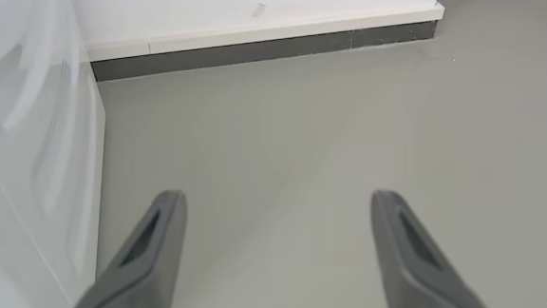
Give me the depth of the spot at pixel (x=299, y=242). I need it in cm.
Roughly 63.1 centimeters.
Give me the depth of the spot at pixel (x=540, y=254). I need it in cm.
Roughly 61.3 centimeters.
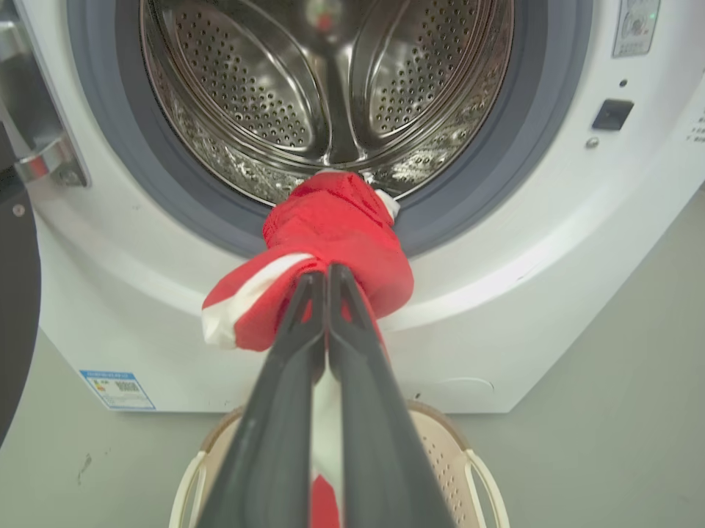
Give me the depth of the spot at pixel (x=548, y=327). I need it in cm.
Roughly 41.5 centimeters.
Give me the depth of the spot at pixel (x=140, y=48). I need it in cm.
Roughly 25.3 centimeters.
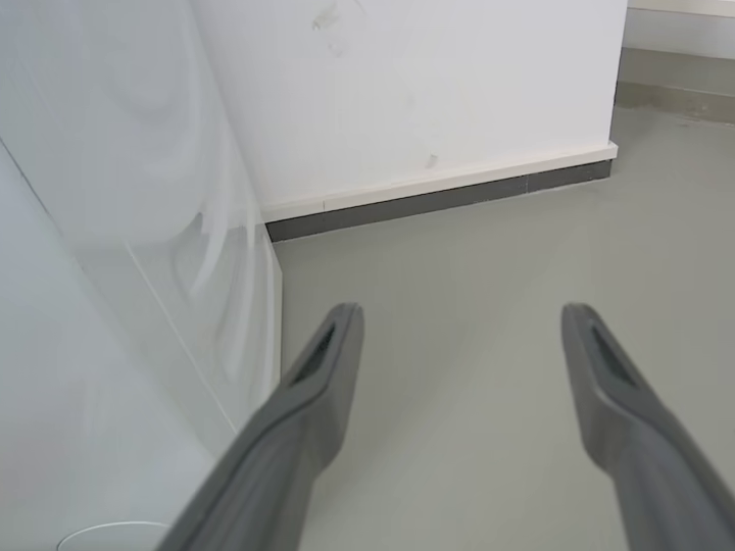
Give me the depth of the spot at pixel (x=216, y=8). I need it in cm.
Roughly 76.8 centimeters.
Give me the depth of the white wall at (x=436, y=60). I need it in cm.
Roughly 82.8 centimeters.
